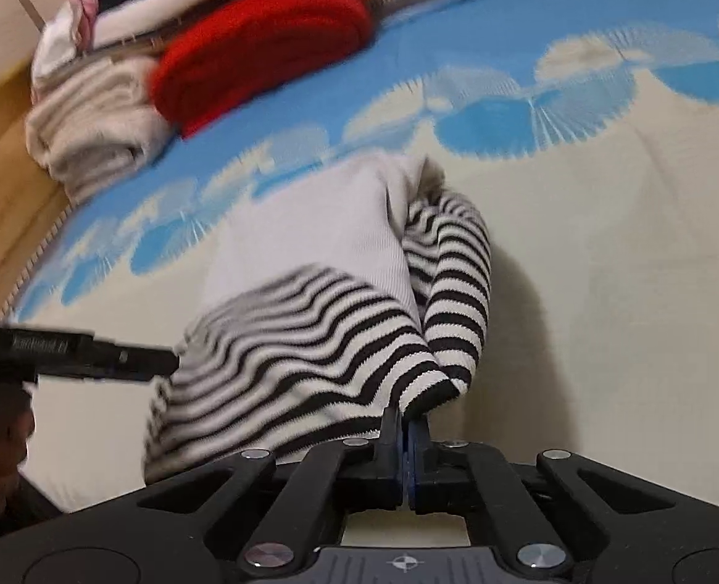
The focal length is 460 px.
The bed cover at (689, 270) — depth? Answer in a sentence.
The distance from the camera to the bed cover at (689, 270) is 27.1 centimetres.
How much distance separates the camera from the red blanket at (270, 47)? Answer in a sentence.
Measured from the camera, the red blanket at (270, 47) is 96.9 centimetres away.
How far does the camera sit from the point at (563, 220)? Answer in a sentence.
The camera is separated from the point at (563, 220) by 36.2 centimetres.
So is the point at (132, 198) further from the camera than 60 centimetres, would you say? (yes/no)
yes
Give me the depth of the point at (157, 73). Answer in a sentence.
The camera sees the point at (157, 73) at a depth of 104.9 centimetres.
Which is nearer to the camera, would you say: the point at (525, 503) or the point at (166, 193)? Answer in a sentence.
In the depth comparison of the point at (525, 503) and the point at (166, 193), the closer one is the point at (525, 503).
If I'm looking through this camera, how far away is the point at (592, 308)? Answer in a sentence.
The point at (592, 308) sits 29.5 centimetres from the camera.
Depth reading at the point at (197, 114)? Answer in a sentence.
The point at (197, 114) has a depth from the camera of 114.1 centimetres.
